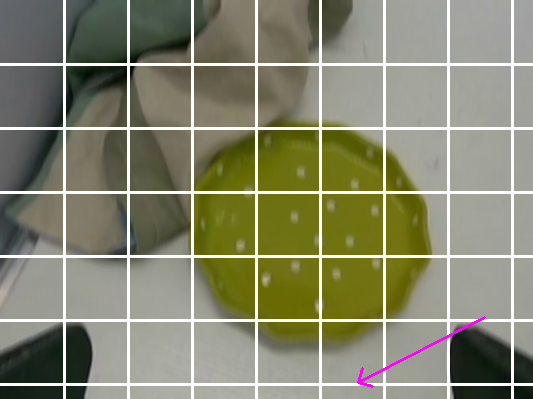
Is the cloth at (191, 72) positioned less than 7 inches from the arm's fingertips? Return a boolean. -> false
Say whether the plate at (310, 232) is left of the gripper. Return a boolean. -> false
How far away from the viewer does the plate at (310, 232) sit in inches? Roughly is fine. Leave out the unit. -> 20
